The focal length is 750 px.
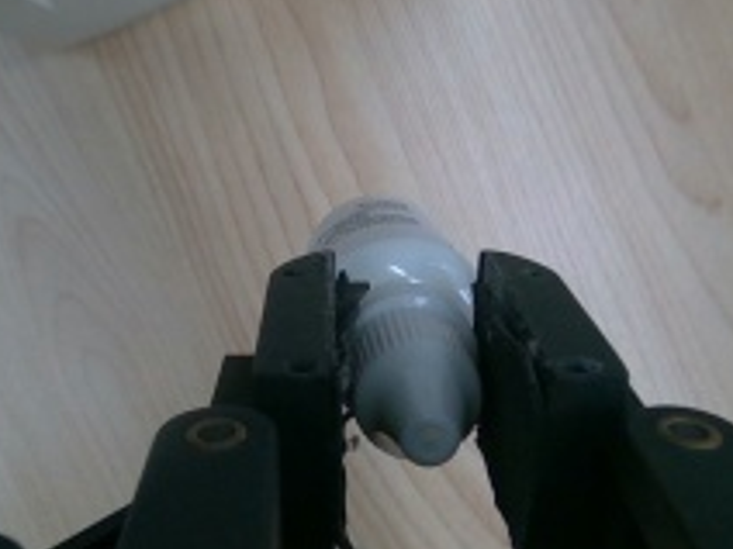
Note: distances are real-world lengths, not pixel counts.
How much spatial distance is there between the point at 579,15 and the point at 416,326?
192mm

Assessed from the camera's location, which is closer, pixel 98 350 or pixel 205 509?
pixel 205 509

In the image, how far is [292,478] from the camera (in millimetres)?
80

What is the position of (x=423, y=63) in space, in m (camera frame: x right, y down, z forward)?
(0.019, -0.071, 0.252)

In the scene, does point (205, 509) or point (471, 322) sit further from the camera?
point (471, 322)

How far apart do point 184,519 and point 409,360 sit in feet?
0.128

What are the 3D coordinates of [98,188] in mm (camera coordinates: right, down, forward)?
(-91, -29, 254)

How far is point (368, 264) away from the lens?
12.0 centimetres

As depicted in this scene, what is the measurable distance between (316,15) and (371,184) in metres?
0.059

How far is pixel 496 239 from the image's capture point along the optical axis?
10.28 inches

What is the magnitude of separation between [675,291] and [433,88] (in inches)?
4.36

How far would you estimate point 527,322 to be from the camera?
0.287 feet

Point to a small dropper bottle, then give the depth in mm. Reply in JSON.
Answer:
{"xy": [402, 329], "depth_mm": 96}

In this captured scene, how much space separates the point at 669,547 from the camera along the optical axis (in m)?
0.062

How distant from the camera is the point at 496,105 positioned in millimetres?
255

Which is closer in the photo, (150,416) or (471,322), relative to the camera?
(471,322)

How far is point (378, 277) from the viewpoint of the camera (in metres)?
0.116

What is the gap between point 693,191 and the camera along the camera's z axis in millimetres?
261
